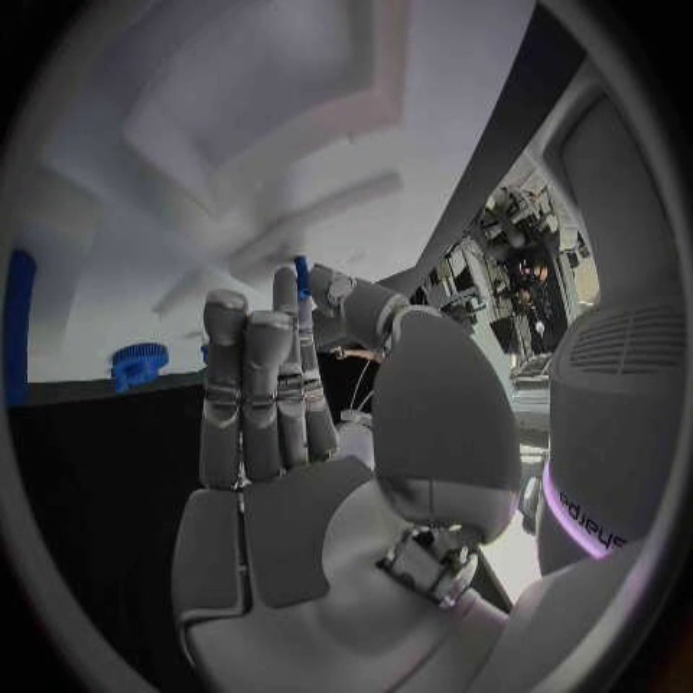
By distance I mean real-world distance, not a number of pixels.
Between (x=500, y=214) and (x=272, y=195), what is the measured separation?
2.728m

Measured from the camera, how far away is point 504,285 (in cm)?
201.3

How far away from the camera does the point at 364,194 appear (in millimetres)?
94

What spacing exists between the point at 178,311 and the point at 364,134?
6.00 inches

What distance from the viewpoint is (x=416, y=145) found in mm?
71

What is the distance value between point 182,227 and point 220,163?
0.033m

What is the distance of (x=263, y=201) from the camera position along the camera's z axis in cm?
7.6

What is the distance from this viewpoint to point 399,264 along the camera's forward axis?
225mm

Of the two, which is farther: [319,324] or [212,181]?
[319,324]

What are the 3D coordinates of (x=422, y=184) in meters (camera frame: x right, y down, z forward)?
(0.051, -0.081, 0.100)

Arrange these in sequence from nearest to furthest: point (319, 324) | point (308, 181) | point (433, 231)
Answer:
1. point (308, 181)
2. point (433, 231)
3. point (319, 324)

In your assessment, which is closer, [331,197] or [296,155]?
[296,155]

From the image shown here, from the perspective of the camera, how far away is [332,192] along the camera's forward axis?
0.087m

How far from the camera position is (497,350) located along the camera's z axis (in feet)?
9.423

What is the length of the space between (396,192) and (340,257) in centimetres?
6.2

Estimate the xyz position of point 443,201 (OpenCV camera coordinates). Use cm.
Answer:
(8.0, -9.0, 12.4)

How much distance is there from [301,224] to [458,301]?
1.437m

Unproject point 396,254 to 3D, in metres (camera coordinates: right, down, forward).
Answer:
(0.058, -0.077, 0.192)

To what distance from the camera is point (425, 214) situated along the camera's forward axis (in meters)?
0.135

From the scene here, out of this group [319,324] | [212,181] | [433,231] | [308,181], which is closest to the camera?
[212,181]

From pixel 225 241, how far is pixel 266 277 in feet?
0.150

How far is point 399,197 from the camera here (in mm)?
106

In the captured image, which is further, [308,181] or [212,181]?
[308,181]
